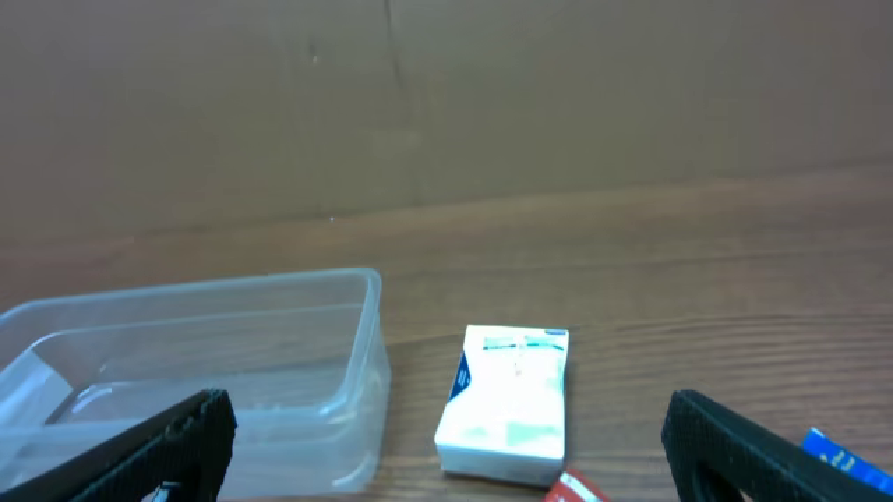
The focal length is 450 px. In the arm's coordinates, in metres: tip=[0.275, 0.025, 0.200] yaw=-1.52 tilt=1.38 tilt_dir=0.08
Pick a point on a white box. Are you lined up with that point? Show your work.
White box: at (500, 430)
Spot straight below the gripper: below the image
Gap right in the image: about 0.011 m
Gap up in the image: about 0.110 m
Image right, in the arm's axes = (cos(yaw), sin(yaw)) = (cos(-1.52), sin(-1.52)) = (0.051, -0.999)
Image up, in the arm's axes = (-sin(yaw), cos(yaw)) = (0.999, 0.051)
Move = gap right * image right + gap up * image up = 0.011 * (0.051, -0.999) + 0.110 * (0.999, 0.051) = (0.110, -0.005) m
Target = tip + move = (0.275, 0.025) + (0.110, -0.005) = (0.385, 0.020) m
Distance to move = sqrt(0.110^2 + (-0.005)^2) = 0.110 m
Lined up (within 0.02 m)? 0.110 >= 0.02, so no
